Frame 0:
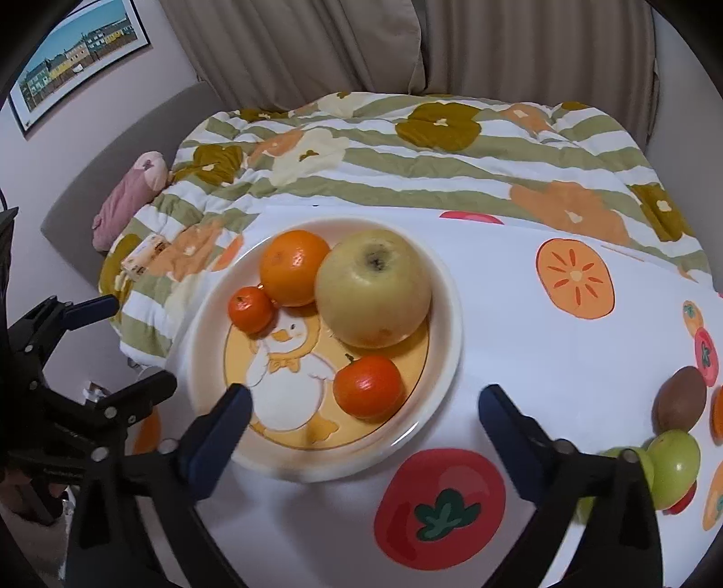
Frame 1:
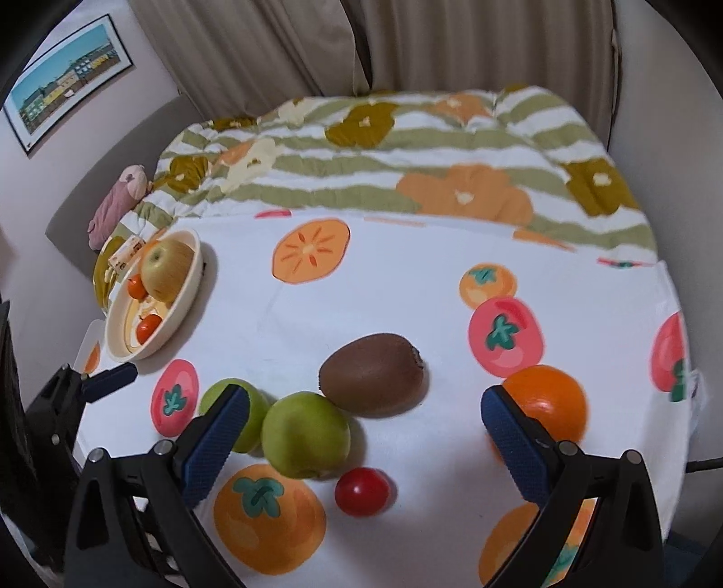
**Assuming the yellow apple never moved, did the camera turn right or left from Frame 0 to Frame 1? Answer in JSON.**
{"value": "right"}

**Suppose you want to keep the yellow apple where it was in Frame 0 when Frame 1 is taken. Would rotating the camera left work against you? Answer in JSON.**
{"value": "no"}

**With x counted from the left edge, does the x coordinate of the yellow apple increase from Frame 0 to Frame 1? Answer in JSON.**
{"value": "no"}

